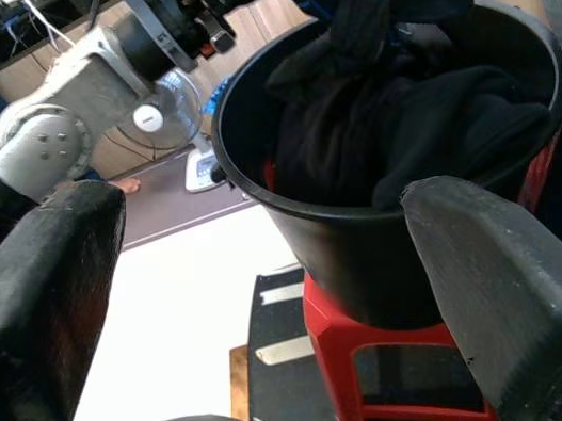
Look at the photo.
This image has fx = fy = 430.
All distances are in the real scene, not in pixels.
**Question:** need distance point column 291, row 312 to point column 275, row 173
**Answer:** 60.7 cm

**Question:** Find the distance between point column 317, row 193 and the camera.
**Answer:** 38.8 cm

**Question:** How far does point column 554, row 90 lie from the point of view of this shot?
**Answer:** 29.4 cm

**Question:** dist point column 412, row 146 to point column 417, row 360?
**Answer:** 67.0 cm

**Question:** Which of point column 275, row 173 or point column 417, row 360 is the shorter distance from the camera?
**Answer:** Point column 275, row 173

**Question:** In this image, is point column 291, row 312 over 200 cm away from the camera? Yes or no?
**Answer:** No

